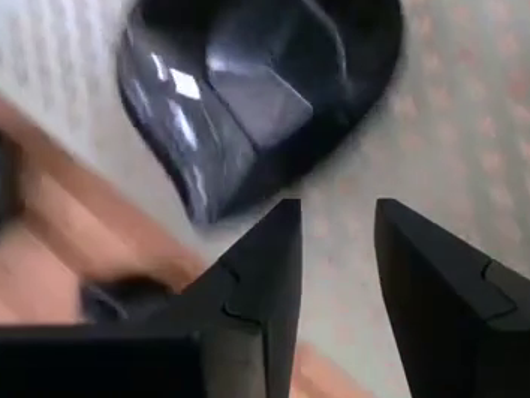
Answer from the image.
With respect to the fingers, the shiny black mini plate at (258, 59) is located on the left.
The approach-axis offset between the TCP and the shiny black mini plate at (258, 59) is 4.6 centimeters.
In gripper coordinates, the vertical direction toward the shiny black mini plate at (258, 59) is up.
